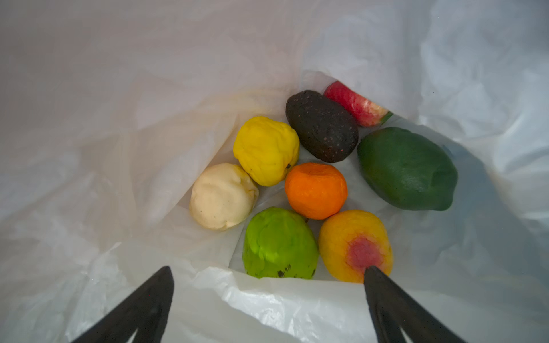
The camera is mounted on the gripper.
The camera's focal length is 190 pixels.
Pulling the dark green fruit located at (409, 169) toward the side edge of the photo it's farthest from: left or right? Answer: left
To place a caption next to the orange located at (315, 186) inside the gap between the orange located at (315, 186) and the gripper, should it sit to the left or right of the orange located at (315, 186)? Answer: left
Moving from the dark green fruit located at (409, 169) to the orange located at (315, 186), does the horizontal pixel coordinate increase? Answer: no
